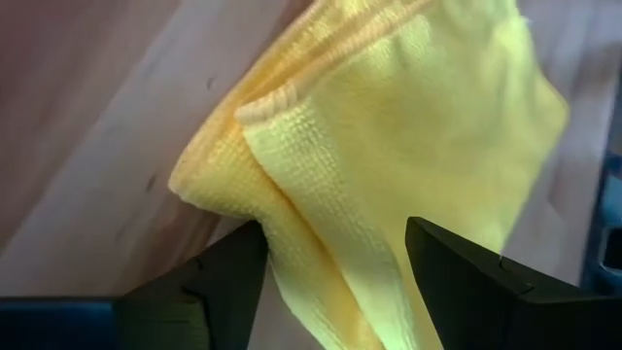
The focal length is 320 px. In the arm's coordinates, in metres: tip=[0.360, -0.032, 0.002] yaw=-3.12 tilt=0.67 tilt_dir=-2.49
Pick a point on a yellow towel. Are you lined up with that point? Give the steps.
Yellow towel: pixel (390, 121)
Where the gripper would land if it went straight down: (340, 232)
Gap right in the image: about 0.033 m
Gap up in the image: about 0.044 m
Image right, in the arm's axes = (cos(yaw), sin(yaw)) = (cos(-3.12), sin(-3.12)) = (-1.000, -0.022)
Image up, in the arm's axes = (-sin(yaw), cos(yaw)) = (0.022, -1.000)
Move = gap right * image right + gap up * image up = 0.033 * (-1.000, -0.022) + 0.044 * (0.022, -1.000) = (-0.032, -0.045) m
Goal = tip + move = (0.360, -0.032) + (-0.032, -0.045) = (0.328, -0.077) m
Length of the move = sqrt((-0.032)^2 + (-0.045)^2) = 0.055 m
Lined up (within 0.02 m)? 0.055 >= 0.02, so no
